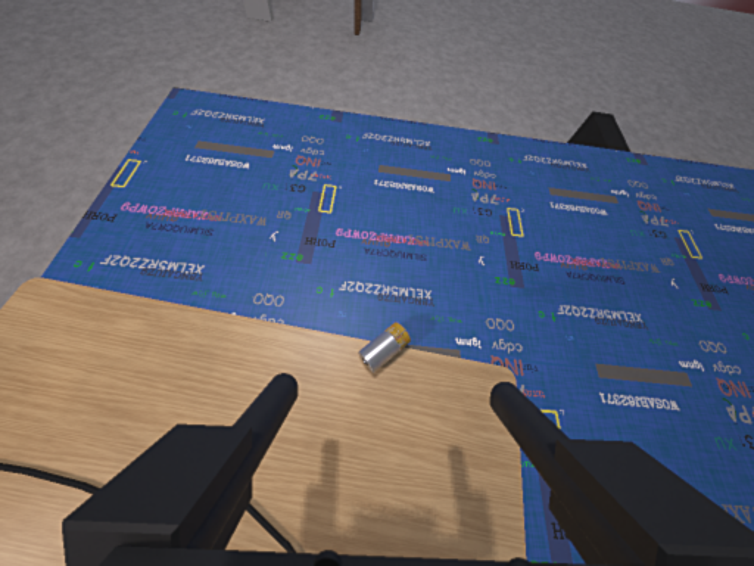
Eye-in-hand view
<question>From the tips of the fingers, how far forward along the approach axis is the battery?</question>
<answer>12.7 cm</answer>
<question>Please state the horizontal and vertical adjustment that aligns the gripper's axis with the surface at 292,273.</question>
<answer>left: 11.0 cm, up: 4.6 cm</answer>
<question>Distance of the surface at 367,531 from the gripper fingertips?</question>
<answer>17.7 cm</answer>
<question>Estimate how much forward motion is left before the fingertips come level with the surface at 492,495.</question>
<answer>9.2 cm</answer>
